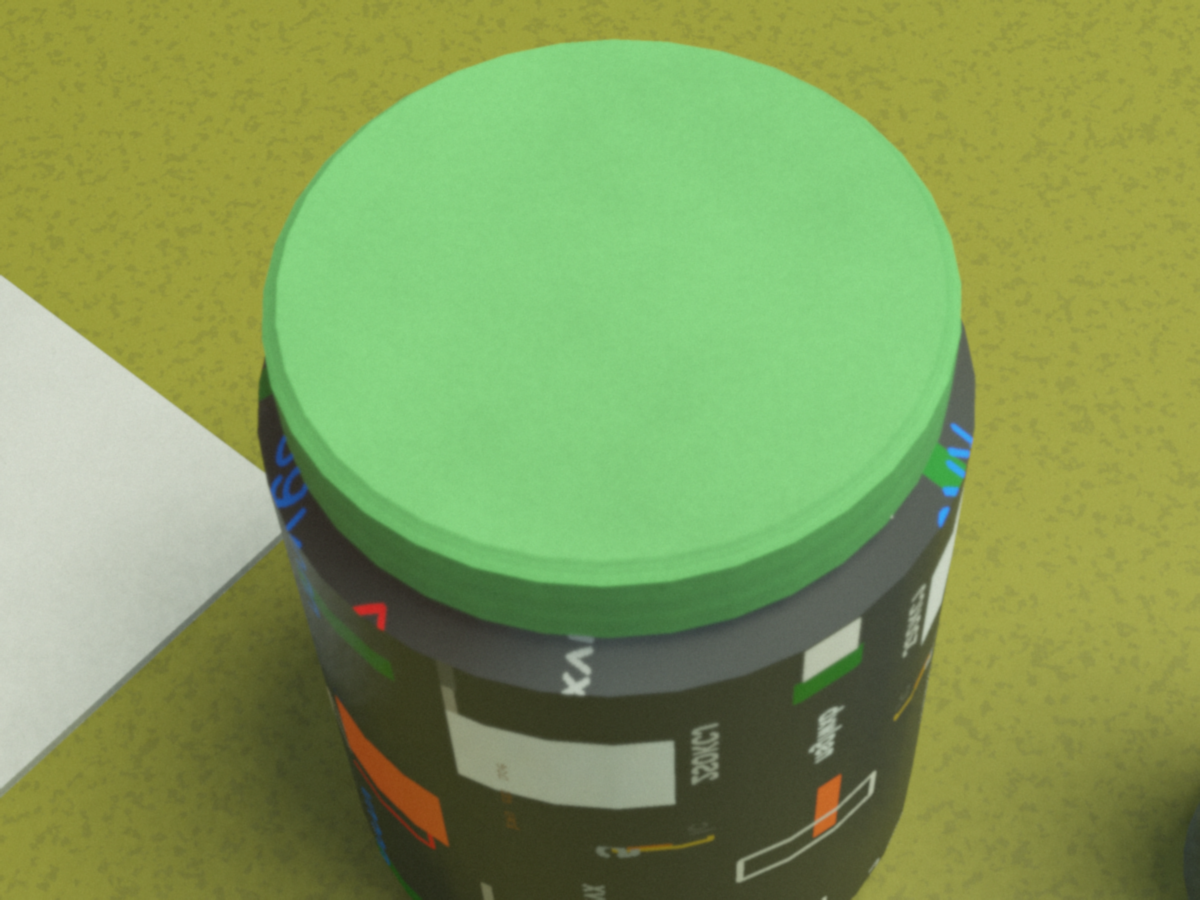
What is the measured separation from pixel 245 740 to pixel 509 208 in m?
0.13

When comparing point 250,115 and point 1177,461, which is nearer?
point 1177,461

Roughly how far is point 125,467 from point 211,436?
0.053 ft

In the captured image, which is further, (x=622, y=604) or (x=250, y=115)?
(x=250, y=115)

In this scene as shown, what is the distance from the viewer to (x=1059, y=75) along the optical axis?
429 mm

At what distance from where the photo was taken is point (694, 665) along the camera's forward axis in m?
0.24

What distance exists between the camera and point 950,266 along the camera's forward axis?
251mm

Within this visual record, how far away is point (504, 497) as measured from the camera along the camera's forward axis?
0.23 metres

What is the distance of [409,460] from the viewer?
0.775ft

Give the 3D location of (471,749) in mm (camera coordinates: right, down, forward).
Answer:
(-16, 37, 261)

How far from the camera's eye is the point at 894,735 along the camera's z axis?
0.29 metres

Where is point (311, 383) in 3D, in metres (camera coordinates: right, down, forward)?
(-0.033, -0.008, 0.243)

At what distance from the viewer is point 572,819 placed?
10.58 inches

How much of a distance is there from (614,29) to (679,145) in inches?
7.34

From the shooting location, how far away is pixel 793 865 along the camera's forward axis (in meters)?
0.29

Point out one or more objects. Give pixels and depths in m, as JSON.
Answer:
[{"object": "jar", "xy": [620, 473], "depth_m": 0.234}]

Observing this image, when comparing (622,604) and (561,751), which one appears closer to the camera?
(622,604)

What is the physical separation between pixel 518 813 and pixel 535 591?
51 mm
